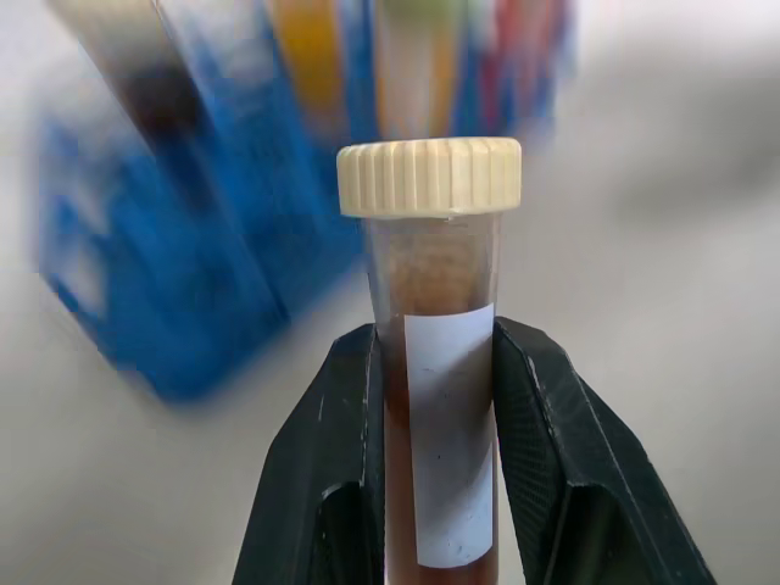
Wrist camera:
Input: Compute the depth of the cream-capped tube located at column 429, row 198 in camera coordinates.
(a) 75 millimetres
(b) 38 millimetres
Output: (a) 75 millimetres
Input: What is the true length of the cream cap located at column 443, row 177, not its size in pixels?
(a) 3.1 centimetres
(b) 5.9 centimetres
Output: (a) 3.1 centimetres
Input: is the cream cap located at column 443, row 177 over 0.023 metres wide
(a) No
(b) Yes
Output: (a) No
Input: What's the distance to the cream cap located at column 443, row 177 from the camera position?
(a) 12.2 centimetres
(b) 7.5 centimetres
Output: (b) 7.5 centimetres
